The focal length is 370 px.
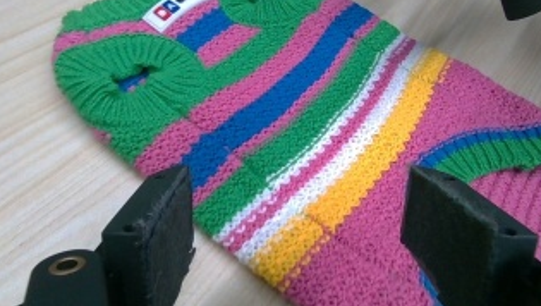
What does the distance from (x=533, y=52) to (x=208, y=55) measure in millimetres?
209

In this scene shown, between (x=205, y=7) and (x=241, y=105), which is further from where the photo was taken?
(x=205, y=7)

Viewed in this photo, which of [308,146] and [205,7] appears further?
[205,7]

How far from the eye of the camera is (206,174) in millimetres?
153

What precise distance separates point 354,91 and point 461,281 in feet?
0.42

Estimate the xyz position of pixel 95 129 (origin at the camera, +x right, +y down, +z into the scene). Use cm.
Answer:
(-7.8, -1.0, 16.6)

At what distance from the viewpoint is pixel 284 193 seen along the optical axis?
6.03 inches

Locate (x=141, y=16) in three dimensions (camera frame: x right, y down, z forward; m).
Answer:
(-0.067, -0.071, 0.197)

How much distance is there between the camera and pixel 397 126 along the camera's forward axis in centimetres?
17.9

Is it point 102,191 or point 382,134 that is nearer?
point 102,191

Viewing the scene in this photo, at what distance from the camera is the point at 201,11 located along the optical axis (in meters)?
0.20

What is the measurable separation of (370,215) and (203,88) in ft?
0.30

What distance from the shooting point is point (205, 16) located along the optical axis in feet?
0.66

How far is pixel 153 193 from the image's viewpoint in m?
0.08

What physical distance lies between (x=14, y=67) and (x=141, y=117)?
0.246ft

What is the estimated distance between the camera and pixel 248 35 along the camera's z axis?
0.20 metres

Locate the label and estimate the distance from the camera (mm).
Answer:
(179, 7), 197 mm

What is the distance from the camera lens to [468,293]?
0.241 ft
